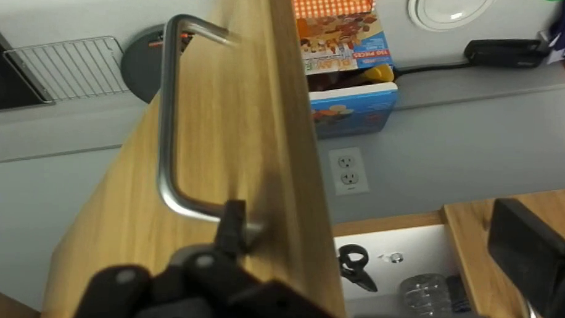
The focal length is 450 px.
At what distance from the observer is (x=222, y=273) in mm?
110

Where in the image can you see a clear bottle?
(426, 293)

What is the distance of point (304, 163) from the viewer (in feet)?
0.507

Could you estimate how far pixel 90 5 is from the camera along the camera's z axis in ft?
2.712

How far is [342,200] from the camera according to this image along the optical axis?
92.5 cm

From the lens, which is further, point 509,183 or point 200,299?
point 509,183

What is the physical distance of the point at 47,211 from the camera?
0.955 meters

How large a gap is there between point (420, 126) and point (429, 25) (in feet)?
0.700

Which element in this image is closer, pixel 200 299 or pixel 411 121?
pixel 200 299

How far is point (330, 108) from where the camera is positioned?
2.719 feet

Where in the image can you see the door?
(214, 102)

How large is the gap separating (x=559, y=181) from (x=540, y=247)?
0.911 meters

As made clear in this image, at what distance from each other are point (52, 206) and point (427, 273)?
2.522 ft

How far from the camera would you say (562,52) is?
98.7 cm

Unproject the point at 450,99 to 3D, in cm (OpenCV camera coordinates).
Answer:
(37.6, -13.2, 101.6)

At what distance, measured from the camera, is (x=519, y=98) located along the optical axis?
39.78 inches

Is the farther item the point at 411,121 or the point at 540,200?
the point at 411,121

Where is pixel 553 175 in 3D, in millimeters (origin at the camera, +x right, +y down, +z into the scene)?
(544, 32, 914)

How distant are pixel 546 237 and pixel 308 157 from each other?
75 millimetres
